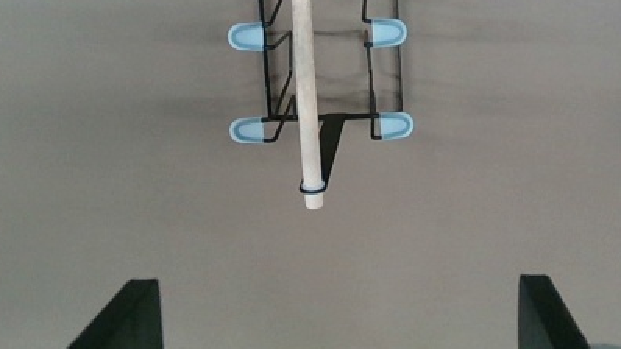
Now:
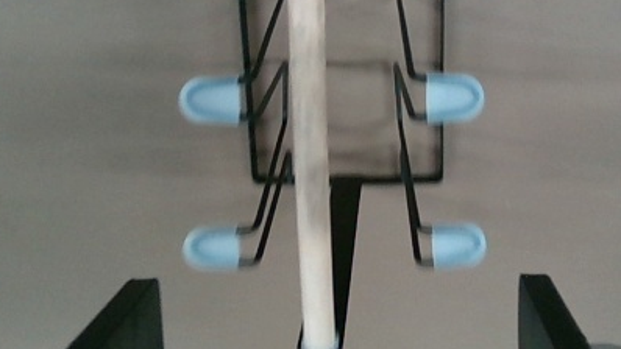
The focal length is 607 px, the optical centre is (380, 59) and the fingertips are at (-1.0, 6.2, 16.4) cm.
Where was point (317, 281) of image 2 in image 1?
[310, 137]
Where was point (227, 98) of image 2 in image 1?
[255, 36]
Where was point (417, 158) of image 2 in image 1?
[384, 99]
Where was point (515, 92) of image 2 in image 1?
[451, 50]
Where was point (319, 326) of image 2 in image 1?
[312, 171]
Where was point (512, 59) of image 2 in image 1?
[447, 27]
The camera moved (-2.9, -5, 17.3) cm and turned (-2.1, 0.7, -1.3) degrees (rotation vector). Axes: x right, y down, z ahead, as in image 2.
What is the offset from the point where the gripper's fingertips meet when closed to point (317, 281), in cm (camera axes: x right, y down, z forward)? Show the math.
Match in image 1: (310, 137)
Lens distortion: small
Without the rotation = (310, 137) rotated by (2.1, -0.7, 1.3) degrees = (301, 113)
Disparity in y = 113 − 281 = -168 px
Pixels from centre = 113 − 59 = 54 px
Depth = (focal length × move down − pixels from centre × move ahead) / disparity = (607 × (-5) − 54 × 17.3) / (-168) = (-3035 − 934.2) / (-168) = -3969.2 / (-168) = 23.6 cm
Right of the camera = (x − centre x) × depth / focal length = (317 − 380) × 23.6 / 607 = -2.4 cm
Down from the camera = (y − centre y) × depth / focal length = (281 − 59) × 23.6 / 607 = 8.6 cm
Offset = (right, down, depth) − fingertips = (-2.4, 8.6, 23.6) − (-1.0, 6.2, 16.4) = (-1.4, 2.4, 7.2) cm
If I closed now, would that point be between the fingertips? no
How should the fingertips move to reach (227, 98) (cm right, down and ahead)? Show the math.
Match in image 1: (255, 36)
Lens distortion: small
Without the rotation = (255, 36) rotated by (2.1, -0.7, 1.3) degrees = (248, 11)
Disparity in y = 11 − 98 = -87 px
Pixels from centre = 11 − 59 = -48 px
Depth = (focal length × move down − pixels from centre × move ahead) / disparity = (607 × (-5) − (-48) × 17.3) / (-87) = (-3035 − (-830.4)) / (-87) = -2204.6 / (-87) = 25.3 cm
Right of the camera = (x − centre x) × depth / focal length = (227 − 380) × 25.3 / 607 = -6.4 cm
Down from the camera = (y − centre y) × depth / focal length = (98 − 59) × 25.3 / 607 = 1.6 cm
Offset = (right, down, depth) − fingertips = (-6.4, 1.6, 25.3) − (-1.0, 6.2, 16.4) = (-5.4, -4.6, 8.9) cm
If I closed now, would that point be between the fingertips? no
